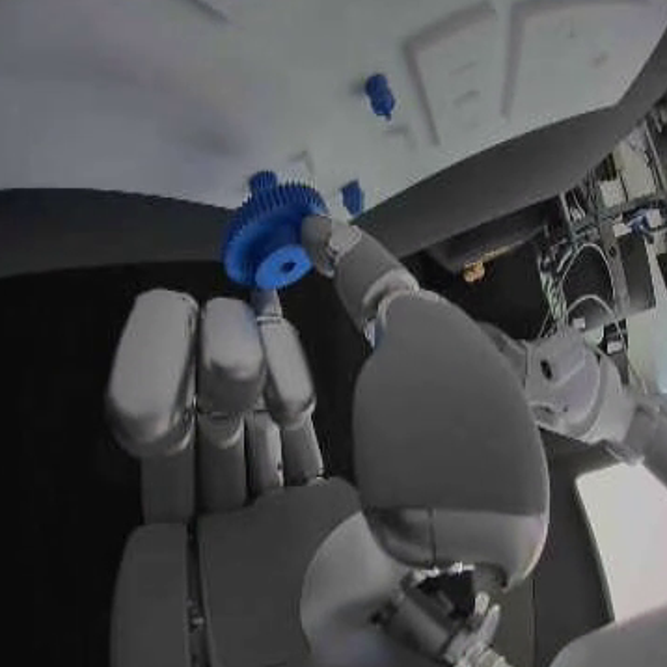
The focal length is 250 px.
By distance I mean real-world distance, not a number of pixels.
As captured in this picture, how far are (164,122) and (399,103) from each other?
0.138 meters

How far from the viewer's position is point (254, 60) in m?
0.084

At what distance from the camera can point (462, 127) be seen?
0.165m

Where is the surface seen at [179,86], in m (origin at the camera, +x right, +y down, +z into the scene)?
(-0.068, -0.089, 0.079)

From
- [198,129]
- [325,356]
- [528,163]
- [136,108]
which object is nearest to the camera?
[136,108]

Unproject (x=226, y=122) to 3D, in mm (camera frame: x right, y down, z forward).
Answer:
(-57, -92, 111)

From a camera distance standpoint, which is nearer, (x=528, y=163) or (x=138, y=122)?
(x=138, y=122)

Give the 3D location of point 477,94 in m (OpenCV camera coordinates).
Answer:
(0.100, -0.131, 0.128)

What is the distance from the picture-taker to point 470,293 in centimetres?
241.4

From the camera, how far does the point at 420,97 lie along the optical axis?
13.3cm

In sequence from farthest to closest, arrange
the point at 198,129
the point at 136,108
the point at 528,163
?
1. the point at 528,163
2. the point at 198,129
3. the point at 136,108

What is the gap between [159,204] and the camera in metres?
0.155

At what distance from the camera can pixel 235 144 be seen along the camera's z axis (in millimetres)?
130

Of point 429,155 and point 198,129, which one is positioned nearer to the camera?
point 198,129

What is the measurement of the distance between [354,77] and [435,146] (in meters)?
0.116

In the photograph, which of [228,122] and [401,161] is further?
[401,161]

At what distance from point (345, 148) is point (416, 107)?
56 millimetres

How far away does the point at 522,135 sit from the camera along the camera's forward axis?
0.200 meters

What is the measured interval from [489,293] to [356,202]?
262.6 centimetres

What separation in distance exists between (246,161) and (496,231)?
53.57 inches

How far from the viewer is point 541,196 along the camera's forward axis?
17.00 inches

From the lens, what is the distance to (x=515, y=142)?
21.5 cm

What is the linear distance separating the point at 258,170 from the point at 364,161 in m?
0.088
